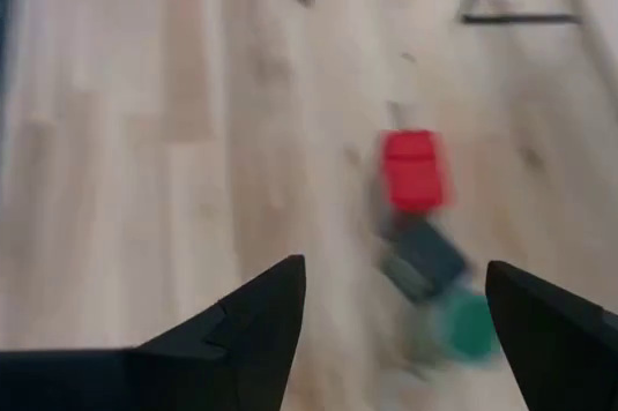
[request] Determine the left-right offset of the green lid at x=467, y=327 from the fingertips. No need to be exact.
[reply] 50 mm right, approximately.
[request] What forward distance along the gripper's axis separates the fingertips from the green lid at x=467, y=327? No need to be exact.
[reply] Approximately 85 mm.
[request] Gripper frame: the green lid at x=467, y=327's up/down offset from the tool axis? No need to be exact.
[reply] Around 85 mm down, I think.
